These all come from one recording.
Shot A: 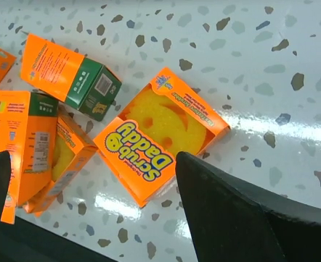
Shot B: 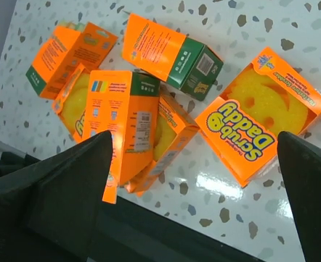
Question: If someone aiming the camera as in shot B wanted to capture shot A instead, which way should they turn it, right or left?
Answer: right

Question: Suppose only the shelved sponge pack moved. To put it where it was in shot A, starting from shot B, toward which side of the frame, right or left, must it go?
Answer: left

